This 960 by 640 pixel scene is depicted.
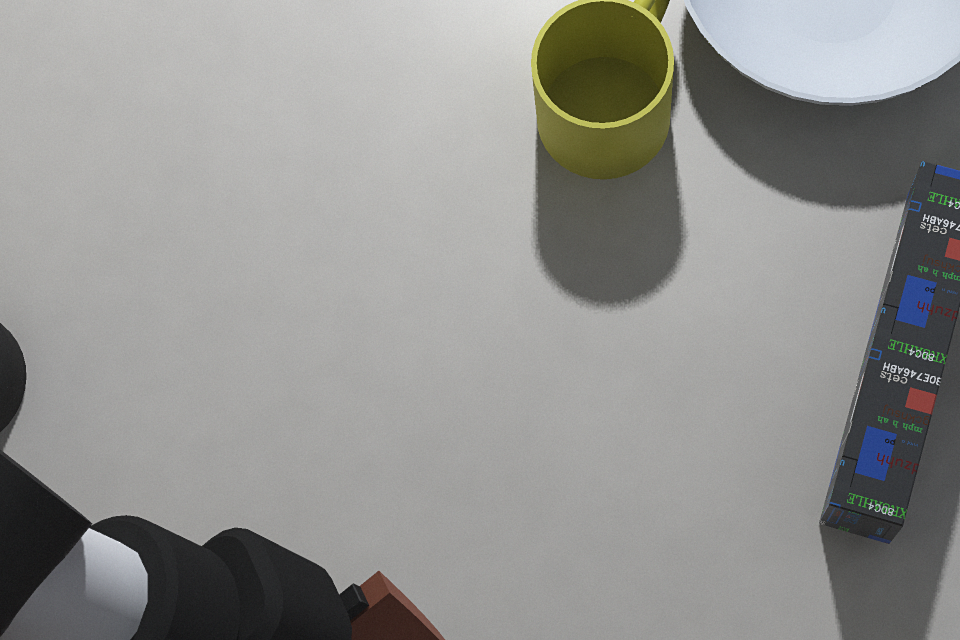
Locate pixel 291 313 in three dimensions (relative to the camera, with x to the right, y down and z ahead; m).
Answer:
(-0.104, -0.004, 1.101)

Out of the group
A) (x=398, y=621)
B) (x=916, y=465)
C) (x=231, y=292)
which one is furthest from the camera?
(x=231, y=292)

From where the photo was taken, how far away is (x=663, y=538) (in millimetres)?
1054

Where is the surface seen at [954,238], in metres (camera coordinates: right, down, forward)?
(0.244, -0.042, 1.031)

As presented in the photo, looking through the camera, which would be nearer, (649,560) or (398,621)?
(398,621)

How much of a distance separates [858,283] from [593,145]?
6.44 inches

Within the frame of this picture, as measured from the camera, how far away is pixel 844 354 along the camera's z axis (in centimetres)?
107.4

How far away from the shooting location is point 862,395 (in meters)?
1.012

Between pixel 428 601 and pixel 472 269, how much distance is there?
7.22 inches

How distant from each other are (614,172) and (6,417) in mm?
356

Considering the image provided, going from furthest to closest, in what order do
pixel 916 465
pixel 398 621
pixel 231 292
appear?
pixel 231 292
pixel 916 465
pixel 398 621

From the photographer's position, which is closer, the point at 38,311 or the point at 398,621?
the point at 398,621

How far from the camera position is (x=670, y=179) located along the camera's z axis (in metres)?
1.108

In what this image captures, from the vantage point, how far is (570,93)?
1121mm

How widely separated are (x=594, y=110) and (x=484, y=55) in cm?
7.2

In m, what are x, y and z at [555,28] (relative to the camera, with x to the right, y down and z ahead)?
(0.040, -0.155, 1.063)

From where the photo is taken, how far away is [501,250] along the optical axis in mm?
1103

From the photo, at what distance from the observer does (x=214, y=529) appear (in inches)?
42.17

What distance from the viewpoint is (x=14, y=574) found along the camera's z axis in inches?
25.34

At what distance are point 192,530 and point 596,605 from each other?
0.719 ft

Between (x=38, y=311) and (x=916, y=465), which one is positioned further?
(x=38, y=311)

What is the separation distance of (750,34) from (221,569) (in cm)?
52.0

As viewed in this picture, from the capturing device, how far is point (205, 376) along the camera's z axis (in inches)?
43.09
